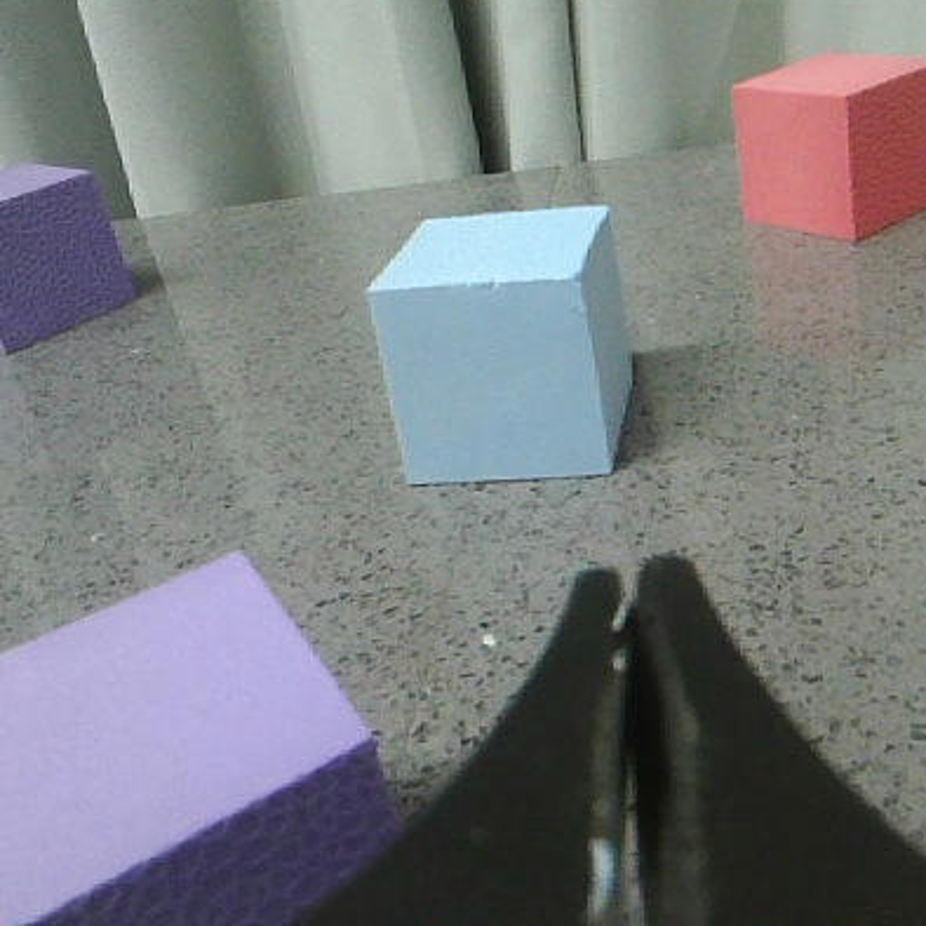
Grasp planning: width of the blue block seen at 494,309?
7.5 centimetres

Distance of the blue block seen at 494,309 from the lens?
30.7 centimetres

